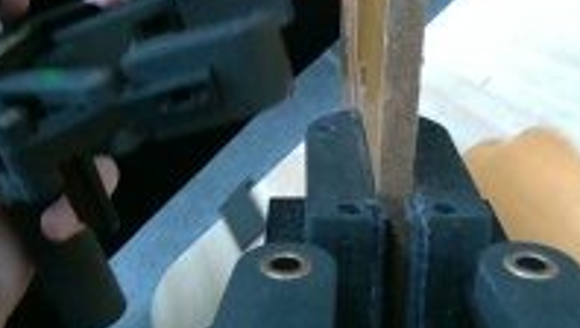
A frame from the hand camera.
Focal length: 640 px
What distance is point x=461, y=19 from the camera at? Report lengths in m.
That's 0.327m.
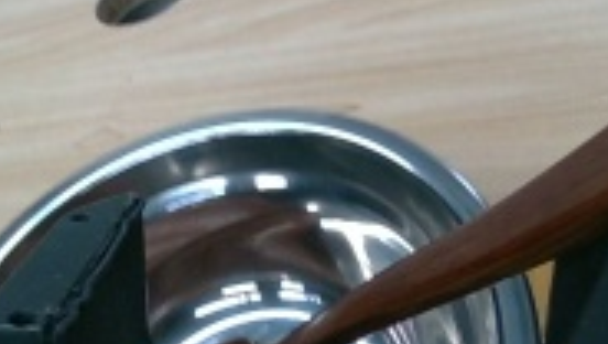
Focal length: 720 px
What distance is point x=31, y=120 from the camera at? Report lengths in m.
That's 0.301m.
